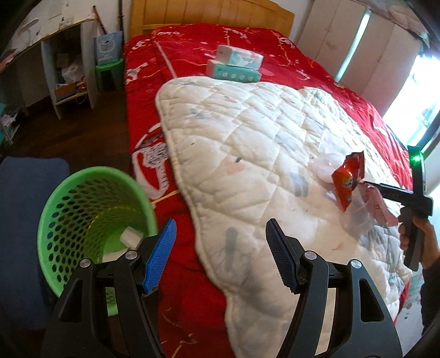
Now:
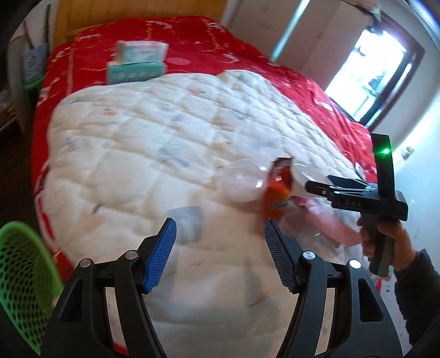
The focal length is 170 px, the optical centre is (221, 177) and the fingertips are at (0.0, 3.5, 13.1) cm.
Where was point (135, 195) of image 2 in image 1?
[268, 157]
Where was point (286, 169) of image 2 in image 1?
[353, 159]
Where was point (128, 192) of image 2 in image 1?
[263, 154]
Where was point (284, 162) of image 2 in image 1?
[352, 155]
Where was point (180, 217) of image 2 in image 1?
[295, 178]
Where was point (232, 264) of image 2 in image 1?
[323, 218]
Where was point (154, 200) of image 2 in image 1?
[280, 164]
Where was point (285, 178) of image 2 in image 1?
[351, 165]
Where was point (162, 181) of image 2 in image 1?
[282, 155]
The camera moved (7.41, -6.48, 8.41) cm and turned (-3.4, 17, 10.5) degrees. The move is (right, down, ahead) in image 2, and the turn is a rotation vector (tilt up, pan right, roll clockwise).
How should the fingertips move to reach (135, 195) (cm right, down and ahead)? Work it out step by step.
Match in image 1: (268, 157)
Lens distortion: too large to triangulate
Depth by eye ≈ 15.6 cm
Right of the camera ≈ -8.7 cm
Down from the camera ≈ 1.8 cm
Offset = (right, down, depth) - fingertips = (-8.7, 1.8, 15.6) - (0.0, 3.5, 13.1) = (-8.7, -1.7, 2.5) cm
Would the fingertips close on that exact spot? no
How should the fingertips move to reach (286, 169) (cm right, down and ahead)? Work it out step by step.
Match in image 1: (353, 159)
Lens distortion: too large to triangulate
Depth by eye ≈ 17.4 cm
Right of the camera ≈ 7.1 cm
Down from the camera ≈ -0.9 cm
Offset = (right, down, depth) - fingertips = (7.1, -0.9, 17.4) - (0.0, 3.5, 13.1) = (7.1, -4.4, 4.3) cm
Would the fingertips close on that exact spot? no
